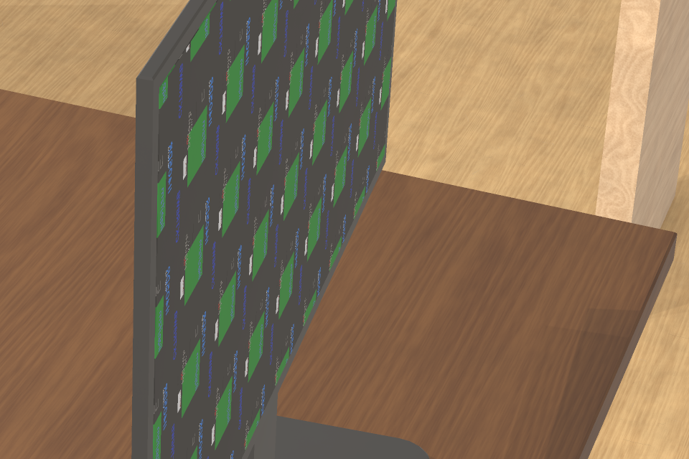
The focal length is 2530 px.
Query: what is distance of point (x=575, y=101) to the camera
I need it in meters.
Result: 3.5
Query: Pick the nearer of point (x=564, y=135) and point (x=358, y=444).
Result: point (x=358, y=444)
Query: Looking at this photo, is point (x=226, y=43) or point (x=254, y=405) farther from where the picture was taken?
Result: point (x=254, y=405)
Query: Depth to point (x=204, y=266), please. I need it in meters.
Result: 1.3
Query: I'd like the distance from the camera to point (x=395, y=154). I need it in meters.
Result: 3.3
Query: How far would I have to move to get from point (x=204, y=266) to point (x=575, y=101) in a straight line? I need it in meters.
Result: 2.3
